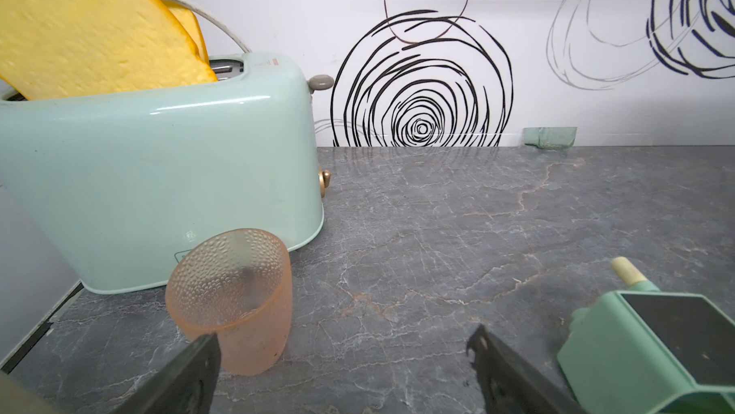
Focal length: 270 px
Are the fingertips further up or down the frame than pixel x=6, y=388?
up
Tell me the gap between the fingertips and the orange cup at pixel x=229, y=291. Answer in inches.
6.0 in
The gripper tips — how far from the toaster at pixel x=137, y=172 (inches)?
7.2 in
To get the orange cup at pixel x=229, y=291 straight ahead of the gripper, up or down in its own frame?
down
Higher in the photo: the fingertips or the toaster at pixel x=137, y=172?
the toaster at pixel x=137, y=172
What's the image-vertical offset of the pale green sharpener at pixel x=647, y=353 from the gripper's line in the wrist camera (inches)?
down by 1.6 in
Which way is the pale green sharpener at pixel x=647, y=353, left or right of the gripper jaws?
right
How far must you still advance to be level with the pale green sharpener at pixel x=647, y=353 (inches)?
0.9 in
